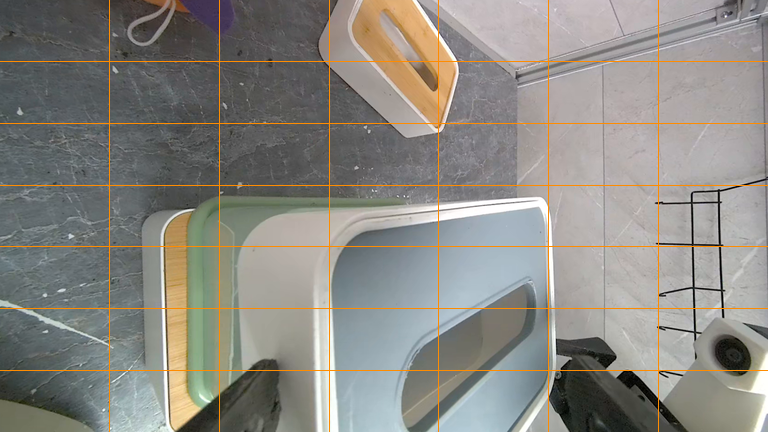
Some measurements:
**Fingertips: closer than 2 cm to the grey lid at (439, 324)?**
no

